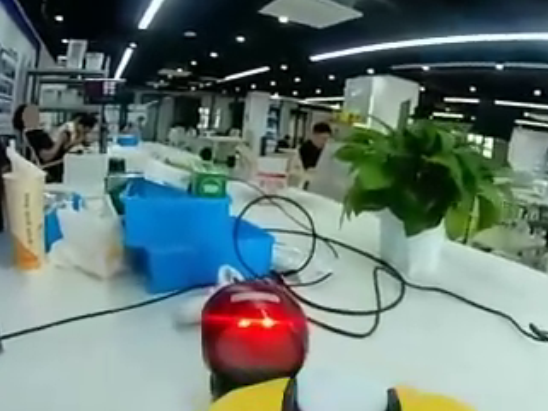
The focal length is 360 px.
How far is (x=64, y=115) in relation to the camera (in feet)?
16.22

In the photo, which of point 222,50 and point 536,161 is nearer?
point 536,161

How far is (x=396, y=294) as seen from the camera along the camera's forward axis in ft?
1.94

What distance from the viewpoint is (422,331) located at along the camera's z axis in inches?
18.37

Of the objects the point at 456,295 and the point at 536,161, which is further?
the point at 536,161

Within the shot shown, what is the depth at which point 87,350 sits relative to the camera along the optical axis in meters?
0.37

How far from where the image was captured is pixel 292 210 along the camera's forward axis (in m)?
1.19

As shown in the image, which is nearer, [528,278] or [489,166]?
[489,166]

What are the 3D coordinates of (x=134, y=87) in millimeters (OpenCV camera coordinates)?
(-2701, -2147, 6166)

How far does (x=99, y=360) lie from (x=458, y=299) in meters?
0.58

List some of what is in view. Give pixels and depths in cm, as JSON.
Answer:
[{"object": "potted plant", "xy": [420, 181], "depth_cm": 59.5}]

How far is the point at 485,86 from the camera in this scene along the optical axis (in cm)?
456.9

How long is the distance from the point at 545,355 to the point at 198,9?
5.37 m

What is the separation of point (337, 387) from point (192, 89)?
6416mm

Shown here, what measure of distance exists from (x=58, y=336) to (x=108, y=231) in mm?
216

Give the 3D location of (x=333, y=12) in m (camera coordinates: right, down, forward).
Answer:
(0.600, -2.273, 3.781)

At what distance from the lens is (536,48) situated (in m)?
3.33

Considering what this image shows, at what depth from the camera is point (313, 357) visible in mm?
408
